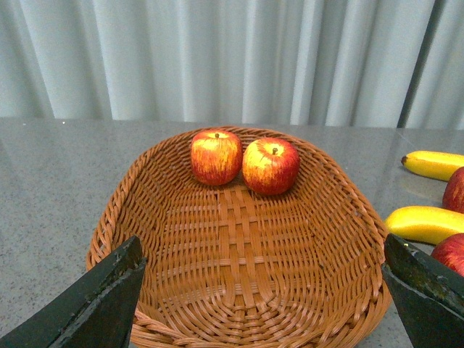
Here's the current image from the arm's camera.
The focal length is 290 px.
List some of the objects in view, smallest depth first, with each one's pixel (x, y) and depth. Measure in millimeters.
red apple: [449, 251], 235 mm
brown wicker basket: [229, 265], 275 mm
yellow banana: [431, 225], 308 mm
red apple: [270, 166], 331 mm
red apple: [453, 196], 344 mm
red apple: [216, 155], 351 mm
yellow banana: [433, 164], 433 mm

